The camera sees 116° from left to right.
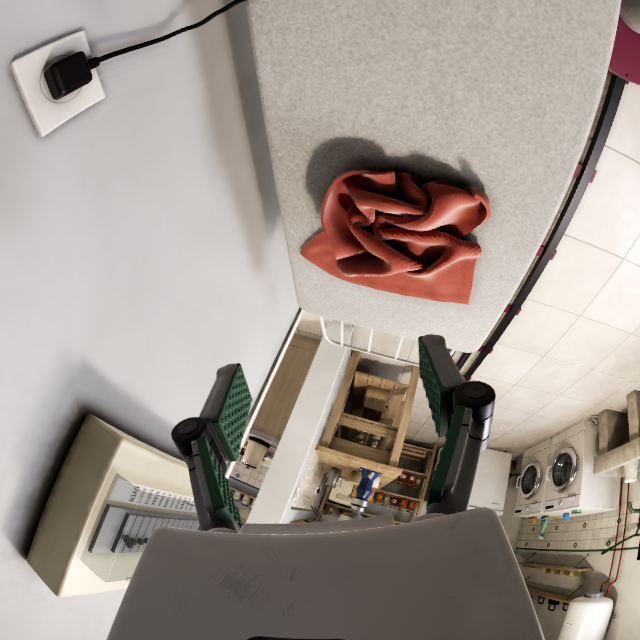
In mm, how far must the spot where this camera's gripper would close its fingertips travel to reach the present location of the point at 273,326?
706

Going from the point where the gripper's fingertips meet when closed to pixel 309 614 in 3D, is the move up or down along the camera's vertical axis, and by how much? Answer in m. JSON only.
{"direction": "down", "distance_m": 0.019}

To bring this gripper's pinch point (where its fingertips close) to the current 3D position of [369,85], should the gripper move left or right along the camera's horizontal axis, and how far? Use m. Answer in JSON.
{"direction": "right", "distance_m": 0.046}

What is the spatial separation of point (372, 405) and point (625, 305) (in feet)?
6.666

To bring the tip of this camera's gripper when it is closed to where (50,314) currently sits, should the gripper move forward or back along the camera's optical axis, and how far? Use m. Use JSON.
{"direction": "forward", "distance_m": 0.085}

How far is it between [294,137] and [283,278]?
0.507 meters

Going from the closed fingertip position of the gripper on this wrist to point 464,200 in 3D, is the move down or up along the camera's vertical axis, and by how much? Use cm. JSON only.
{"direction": "up", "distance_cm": 16.2}

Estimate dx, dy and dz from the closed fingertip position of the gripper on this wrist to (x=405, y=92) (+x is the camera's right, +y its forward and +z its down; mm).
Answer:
(82, 101, -262)

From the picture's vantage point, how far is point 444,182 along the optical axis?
1.044 ft

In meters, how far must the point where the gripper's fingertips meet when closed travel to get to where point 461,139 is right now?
0.292

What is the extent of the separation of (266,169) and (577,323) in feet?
6.026

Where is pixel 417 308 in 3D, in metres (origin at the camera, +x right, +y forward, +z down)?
(0.167, 0.525, -0.020)

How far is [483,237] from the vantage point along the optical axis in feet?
1.196

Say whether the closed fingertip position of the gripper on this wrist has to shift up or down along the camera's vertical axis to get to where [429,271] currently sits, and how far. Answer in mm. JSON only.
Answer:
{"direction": "up", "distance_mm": 94}

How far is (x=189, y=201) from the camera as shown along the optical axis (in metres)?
0.411

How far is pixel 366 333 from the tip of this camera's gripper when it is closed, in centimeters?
213.6

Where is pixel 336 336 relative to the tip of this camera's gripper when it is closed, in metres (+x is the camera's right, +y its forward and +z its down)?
(0.111, 2.062, 0.087)

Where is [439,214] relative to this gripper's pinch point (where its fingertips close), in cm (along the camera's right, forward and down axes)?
(12.5, 16.0, -14.4)

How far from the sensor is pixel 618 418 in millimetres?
1815

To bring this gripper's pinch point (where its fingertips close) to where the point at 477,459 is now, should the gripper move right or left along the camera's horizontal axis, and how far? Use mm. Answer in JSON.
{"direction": "right", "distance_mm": 43}
